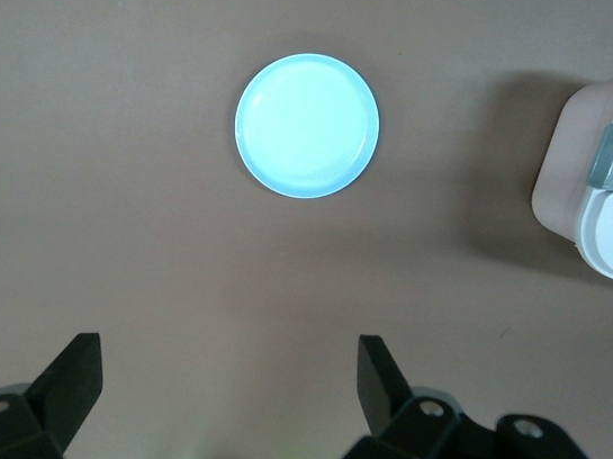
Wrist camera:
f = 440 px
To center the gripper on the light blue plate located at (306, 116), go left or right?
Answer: right
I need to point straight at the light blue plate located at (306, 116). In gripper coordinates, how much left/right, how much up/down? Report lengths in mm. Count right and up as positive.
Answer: [75, 129]
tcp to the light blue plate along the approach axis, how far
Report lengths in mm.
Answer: 422
